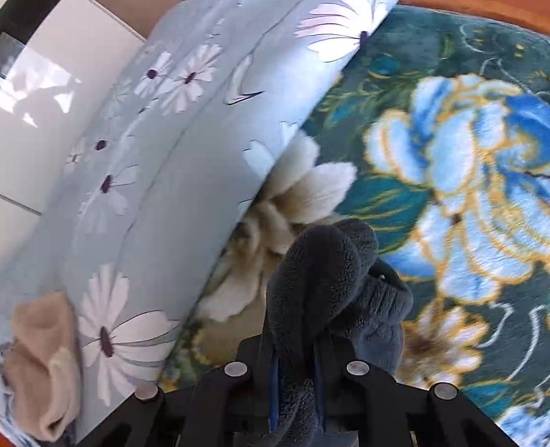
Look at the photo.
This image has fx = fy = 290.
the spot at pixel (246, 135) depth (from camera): 9 in
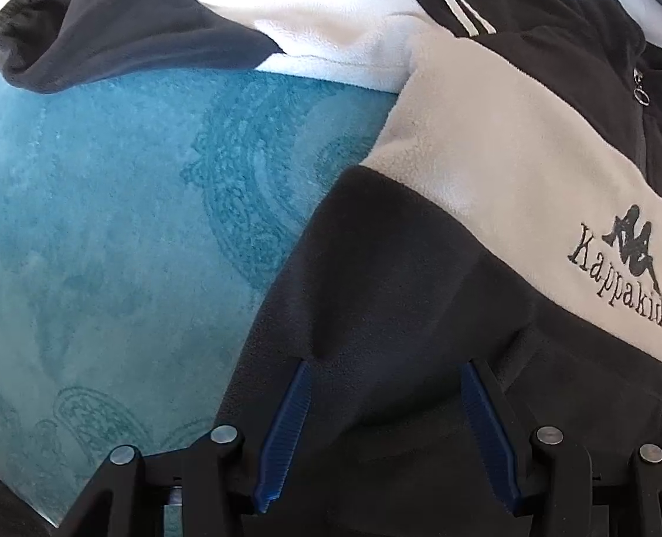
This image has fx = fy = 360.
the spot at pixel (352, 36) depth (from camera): 7 in
